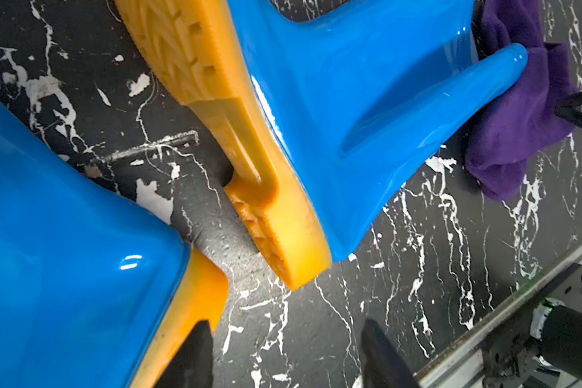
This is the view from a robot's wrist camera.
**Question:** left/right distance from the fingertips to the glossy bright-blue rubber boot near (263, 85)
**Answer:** Left 1.1 cm

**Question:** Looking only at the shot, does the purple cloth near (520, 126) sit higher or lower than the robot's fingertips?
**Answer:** Higher

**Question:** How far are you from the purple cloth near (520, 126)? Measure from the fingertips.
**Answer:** 33.0 cm

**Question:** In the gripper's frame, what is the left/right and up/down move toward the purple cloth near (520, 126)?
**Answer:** Right 22.3 cm, then down 4.6 cm

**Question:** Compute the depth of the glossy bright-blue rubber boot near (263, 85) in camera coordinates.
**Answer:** 16.1 cm

